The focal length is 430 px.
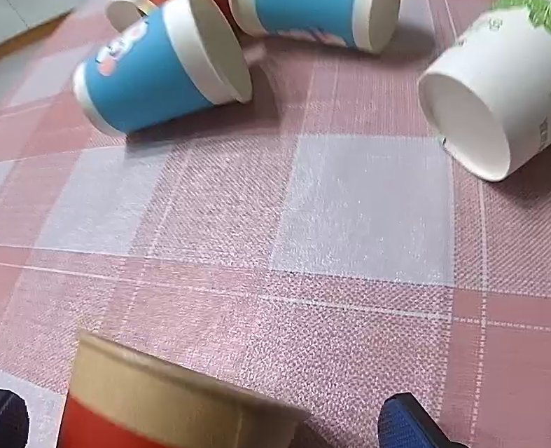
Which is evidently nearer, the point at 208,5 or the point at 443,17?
the point at 208,5

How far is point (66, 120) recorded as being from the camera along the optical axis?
30.4 centimetres

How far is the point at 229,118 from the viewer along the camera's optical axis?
24.8 cm

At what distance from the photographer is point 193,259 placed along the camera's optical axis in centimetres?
19.8

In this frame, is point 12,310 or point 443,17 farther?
point 443,17

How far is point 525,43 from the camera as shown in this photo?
5.41 inches

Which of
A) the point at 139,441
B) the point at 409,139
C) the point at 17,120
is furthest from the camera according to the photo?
the point at 17,120

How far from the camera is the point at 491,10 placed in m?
0.159

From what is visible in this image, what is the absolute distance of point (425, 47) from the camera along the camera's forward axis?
0.807 feet

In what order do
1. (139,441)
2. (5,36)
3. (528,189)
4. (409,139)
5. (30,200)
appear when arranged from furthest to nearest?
1. (5,36)
2. (30,200)
3. (409,139)
4. (528,189)
5. (139,441)

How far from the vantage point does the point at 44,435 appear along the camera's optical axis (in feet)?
0.531

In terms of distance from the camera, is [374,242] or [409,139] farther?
[409,139]

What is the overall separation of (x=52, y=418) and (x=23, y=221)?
0.468 ft

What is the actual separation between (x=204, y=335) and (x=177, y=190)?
8.6cm

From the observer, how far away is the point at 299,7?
0.229 m

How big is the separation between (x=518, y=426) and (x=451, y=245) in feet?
0.253

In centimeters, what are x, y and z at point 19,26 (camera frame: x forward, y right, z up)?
(176.3, -125.1, 107.9)

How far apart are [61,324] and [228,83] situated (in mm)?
151

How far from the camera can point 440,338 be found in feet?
0.491

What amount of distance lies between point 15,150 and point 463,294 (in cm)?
33.7

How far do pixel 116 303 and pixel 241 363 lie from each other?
0.240 feet

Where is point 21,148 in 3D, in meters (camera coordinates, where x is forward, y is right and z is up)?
(0.305, -0.205, 0.068)

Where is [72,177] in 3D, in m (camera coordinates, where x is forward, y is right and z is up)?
(0.261, -0.132, 0.034)
